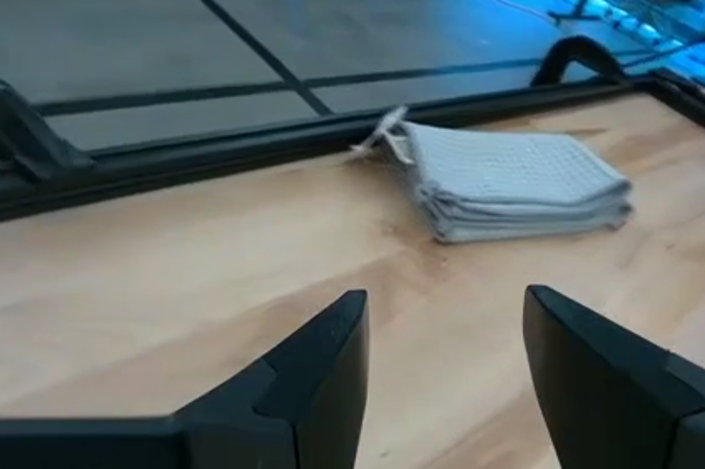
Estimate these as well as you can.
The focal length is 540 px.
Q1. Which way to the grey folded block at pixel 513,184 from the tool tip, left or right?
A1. Right, I think.

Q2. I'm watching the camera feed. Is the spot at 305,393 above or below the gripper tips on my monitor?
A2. The spot at 305,393 appears below the gripper tips in the photo.

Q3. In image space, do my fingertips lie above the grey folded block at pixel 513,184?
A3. No.

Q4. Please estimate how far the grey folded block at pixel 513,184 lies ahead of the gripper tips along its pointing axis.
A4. 28.1 cm forward.

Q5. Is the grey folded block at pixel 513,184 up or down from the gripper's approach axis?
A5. Shift down.

